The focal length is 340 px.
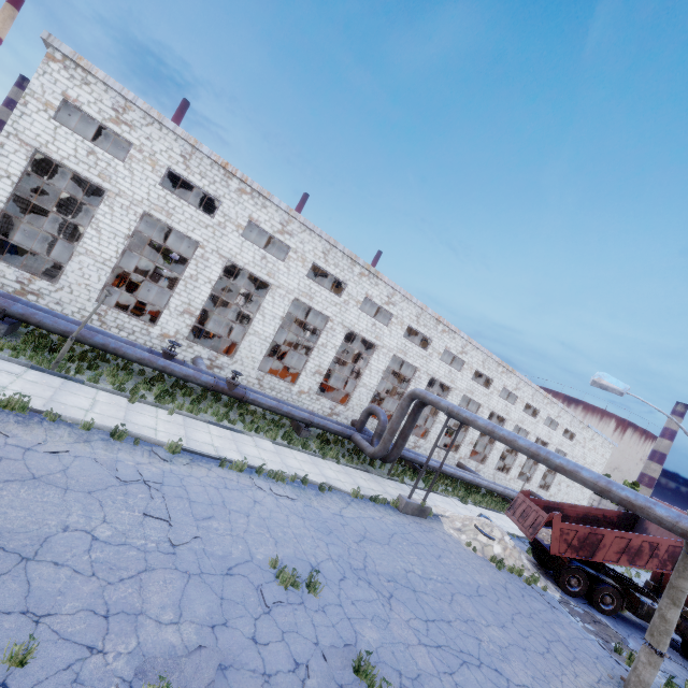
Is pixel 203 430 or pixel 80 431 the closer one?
pixel 80 431

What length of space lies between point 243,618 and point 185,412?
9096 mm

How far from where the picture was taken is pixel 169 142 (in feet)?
56.0

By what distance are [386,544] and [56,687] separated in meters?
9.43

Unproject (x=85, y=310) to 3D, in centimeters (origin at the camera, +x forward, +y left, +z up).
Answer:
(1691, 1271, 166)

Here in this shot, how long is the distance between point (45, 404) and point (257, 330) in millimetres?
12052

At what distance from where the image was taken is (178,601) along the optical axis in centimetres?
587

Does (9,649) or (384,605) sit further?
(384,605)

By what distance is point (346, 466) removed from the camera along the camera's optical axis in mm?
17891

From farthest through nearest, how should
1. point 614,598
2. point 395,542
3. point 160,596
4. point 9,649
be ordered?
point 614,598 > point 395,542 > point 160,596 > point 9,649

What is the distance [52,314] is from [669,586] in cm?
2313

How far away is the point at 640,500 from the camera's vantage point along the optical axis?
9492 mm

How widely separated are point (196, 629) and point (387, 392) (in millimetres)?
45431

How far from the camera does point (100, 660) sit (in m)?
4.51

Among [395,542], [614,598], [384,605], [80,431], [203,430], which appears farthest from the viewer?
[614,598]

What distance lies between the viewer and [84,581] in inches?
213

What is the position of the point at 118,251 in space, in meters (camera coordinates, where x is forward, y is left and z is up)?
(17.03, 11.15, 4.60)

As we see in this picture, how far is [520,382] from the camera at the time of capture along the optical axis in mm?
34062

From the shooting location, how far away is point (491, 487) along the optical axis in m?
27.8

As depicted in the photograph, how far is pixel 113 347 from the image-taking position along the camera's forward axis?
13945 mm

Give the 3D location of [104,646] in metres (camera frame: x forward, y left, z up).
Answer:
(4.68, 3.26, -4.12)

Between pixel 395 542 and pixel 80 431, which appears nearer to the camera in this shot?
pixel 80 431

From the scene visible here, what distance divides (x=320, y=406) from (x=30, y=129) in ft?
66.7
